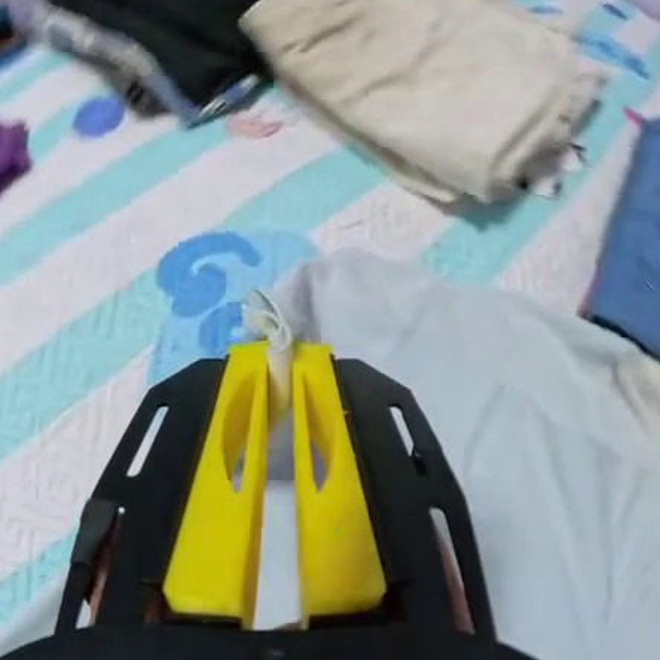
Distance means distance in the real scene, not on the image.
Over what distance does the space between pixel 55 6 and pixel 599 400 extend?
2.434 ft

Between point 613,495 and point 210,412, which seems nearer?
point 210,412

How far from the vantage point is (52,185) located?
1.150 feet

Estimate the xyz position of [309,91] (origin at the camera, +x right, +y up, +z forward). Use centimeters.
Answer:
(-1.5, 23.5, 38.0)

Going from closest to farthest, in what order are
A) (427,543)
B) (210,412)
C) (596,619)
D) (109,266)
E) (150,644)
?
(150,644) < (427,543) < (210,412) < (596,619) < (109,266)

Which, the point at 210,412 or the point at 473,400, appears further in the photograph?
the point at 473,400

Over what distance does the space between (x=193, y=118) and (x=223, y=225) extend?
14.4 centimetres

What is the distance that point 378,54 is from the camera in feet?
1.164

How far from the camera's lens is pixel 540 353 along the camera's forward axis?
0.318 metres

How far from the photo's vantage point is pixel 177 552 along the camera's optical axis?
60 mm

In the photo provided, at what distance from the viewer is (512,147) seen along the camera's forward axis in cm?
31.6

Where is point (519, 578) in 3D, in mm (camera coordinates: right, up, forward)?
(135, -167, 245)

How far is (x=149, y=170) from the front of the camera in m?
0.368

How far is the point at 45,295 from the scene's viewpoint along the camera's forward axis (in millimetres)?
301

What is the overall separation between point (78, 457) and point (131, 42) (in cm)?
42.0

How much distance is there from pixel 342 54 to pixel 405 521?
0.409m

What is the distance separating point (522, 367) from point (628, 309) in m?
0.097

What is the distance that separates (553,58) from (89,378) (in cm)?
52.6

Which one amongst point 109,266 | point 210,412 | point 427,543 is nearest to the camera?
point 427,543

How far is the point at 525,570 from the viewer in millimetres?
248

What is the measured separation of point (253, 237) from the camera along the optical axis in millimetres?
347

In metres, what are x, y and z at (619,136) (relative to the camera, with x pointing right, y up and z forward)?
(0.378, 0.250, 0.447)

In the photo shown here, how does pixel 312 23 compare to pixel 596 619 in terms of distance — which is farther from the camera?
pixel 312 23
